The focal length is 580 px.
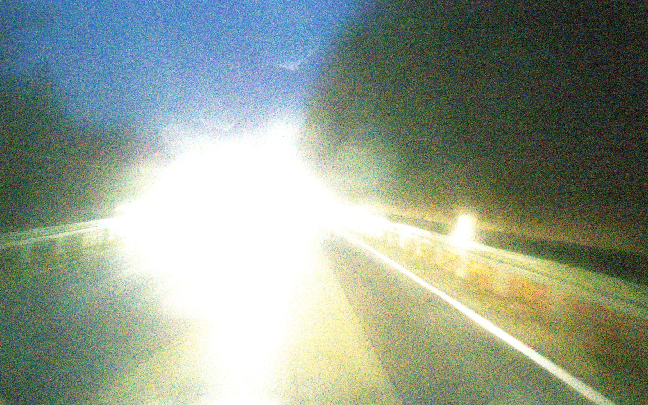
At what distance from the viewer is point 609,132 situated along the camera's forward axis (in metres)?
13.0

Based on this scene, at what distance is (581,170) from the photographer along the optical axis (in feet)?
39.8

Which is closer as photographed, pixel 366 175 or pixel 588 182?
pixel 588 182

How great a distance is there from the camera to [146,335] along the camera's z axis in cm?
632

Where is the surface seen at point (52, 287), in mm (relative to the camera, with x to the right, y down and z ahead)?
(-4495, 1346, 9607)

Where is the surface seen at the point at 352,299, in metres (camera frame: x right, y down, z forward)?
(0.42, 1.36, 8.57)

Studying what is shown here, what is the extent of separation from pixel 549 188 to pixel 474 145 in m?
9.55

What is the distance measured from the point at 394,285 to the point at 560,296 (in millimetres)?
2787

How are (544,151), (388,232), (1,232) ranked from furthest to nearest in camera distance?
(388,232)
(544,151)
(1,232)

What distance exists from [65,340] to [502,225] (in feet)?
31.7

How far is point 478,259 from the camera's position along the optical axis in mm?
11456

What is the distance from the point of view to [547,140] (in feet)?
53.2

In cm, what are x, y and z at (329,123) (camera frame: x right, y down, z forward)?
(45, -651, 4994)

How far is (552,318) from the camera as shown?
23.6 ft

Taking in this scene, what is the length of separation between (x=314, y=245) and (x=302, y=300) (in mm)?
9562

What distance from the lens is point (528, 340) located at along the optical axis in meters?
6.25

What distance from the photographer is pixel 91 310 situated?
7.77m

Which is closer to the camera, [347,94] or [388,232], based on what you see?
[388,232]

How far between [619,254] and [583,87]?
319 inches

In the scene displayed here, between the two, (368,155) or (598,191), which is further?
(368,155)

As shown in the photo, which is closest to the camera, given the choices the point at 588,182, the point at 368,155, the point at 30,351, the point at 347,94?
the point at 30,351

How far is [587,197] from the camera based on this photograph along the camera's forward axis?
33.1 feet

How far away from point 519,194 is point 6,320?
34.6 ft
